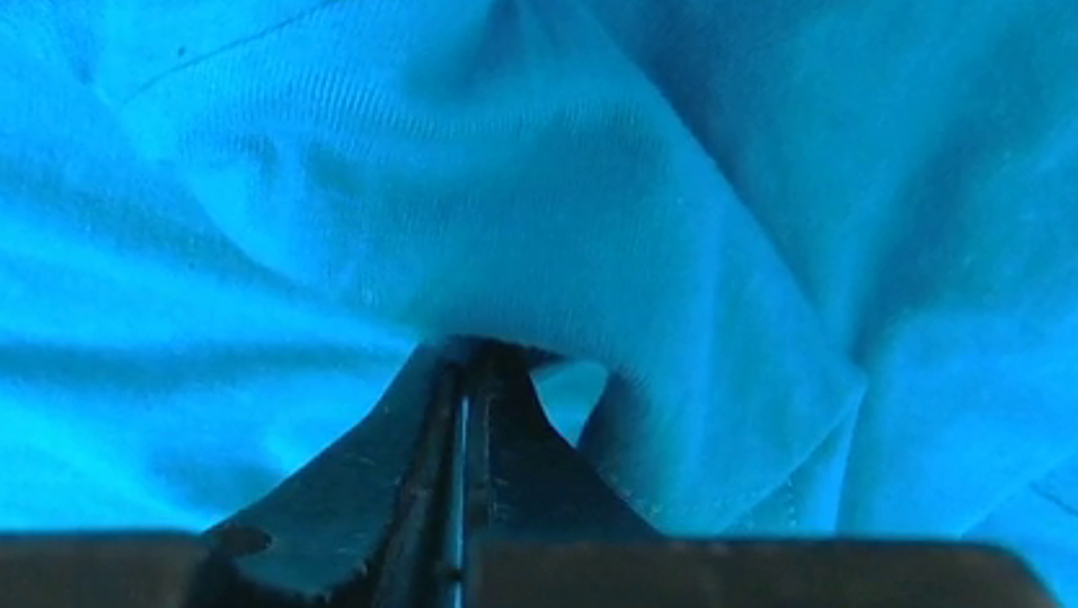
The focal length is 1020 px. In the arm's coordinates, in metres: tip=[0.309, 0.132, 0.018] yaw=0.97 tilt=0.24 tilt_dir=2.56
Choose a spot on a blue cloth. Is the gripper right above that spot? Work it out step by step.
Blue cloth: at (776, 16)
Where the gripper would land: (472, 348)
Error right in the image ≈ 0.038 m
Error up in the image ≈ 0.053 m
Image right, in the arm's axes = (cos(yaw), sin(yaw)) = (cos(0.97), sin(0.97)) = (0.565, 0.825)
Image up, in the arm's axes = (-sin(yaw), cos(yaw)) = (-0.825, 0.565)
Move = error right * image right + error up * image up = 0.038 * (0.565, 0.825) + 0.053 * (-0.825, 0.565) = (-0.022, 0.061) m
New position = tip + move = (0.309, 0.132) + (-0.022, 0.061) = (0.287, 0.193) m
Distance to move = sqrt((-0.022)^2 + 0.061^2) = 0.065 m
Lined up (within 0.02 m)? 0.065 >= 0.02, so no
